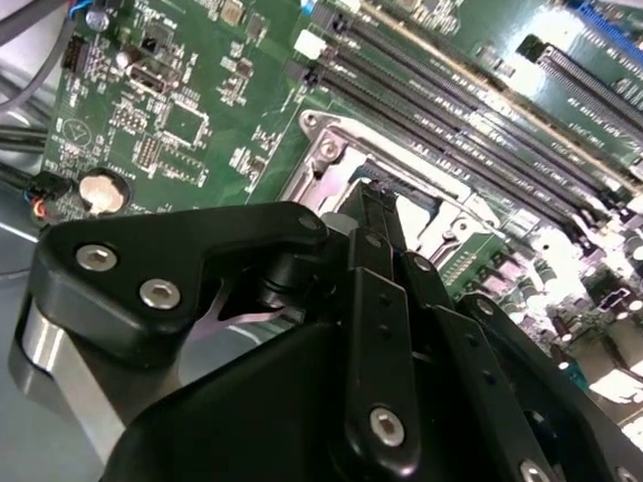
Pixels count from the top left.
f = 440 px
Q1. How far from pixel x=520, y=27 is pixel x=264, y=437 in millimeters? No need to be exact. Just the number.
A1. 163

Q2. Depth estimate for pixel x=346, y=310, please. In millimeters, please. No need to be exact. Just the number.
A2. 90

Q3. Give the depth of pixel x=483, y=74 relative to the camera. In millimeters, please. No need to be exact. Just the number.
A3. 165

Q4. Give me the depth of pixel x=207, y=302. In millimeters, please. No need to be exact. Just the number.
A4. 96

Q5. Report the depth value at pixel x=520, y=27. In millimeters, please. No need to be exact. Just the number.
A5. 156

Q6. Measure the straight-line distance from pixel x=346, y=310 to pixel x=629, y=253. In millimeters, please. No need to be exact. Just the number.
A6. 184

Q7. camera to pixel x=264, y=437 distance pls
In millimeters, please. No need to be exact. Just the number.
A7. 62

